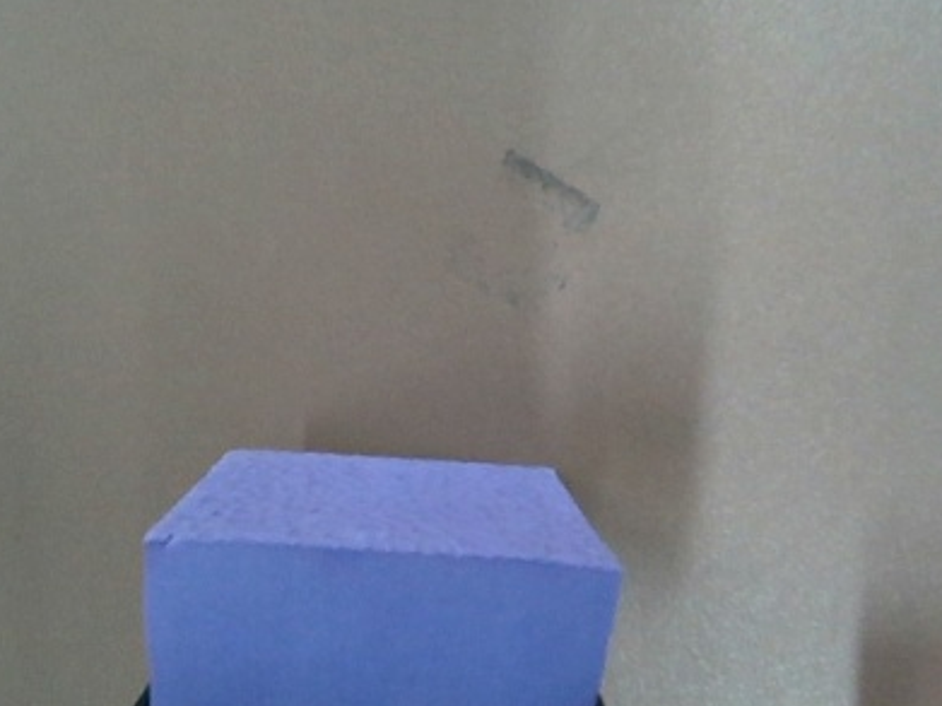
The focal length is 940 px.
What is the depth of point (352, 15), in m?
0.171
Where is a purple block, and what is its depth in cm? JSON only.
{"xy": [377, 634], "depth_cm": 11.7}
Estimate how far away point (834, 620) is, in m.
0.170
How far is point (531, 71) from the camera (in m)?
0.168
